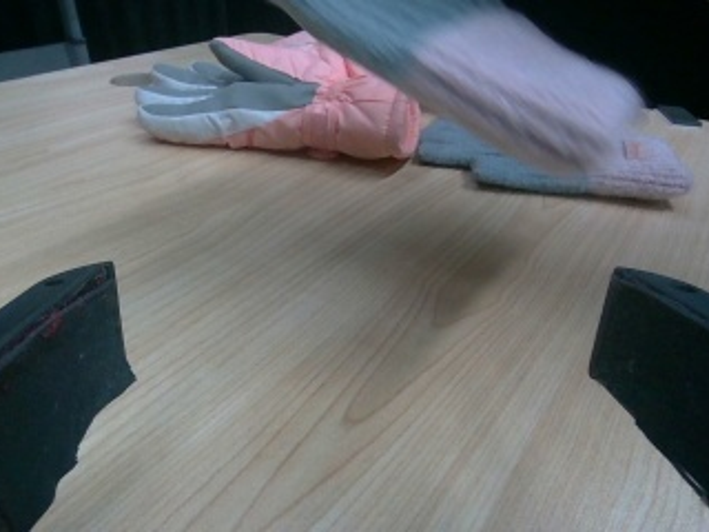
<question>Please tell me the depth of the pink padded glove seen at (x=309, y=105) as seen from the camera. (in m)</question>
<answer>around 0.301 metres</answer>
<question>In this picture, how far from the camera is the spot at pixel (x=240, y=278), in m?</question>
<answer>around 0.210 metres</answer>
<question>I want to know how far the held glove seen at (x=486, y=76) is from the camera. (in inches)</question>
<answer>around 4.9 inches</answer>
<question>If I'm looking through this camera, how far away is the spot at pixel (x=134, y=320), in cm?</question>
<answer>around 18.4 centimetres</answer>
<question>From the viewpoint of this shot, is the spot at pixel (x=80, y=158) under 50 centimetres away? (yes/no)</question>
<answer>yes</answer>
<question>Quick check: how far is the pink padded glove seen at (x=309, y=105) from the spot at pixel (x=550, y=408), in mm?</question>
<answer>around 222 millimetres</answer>
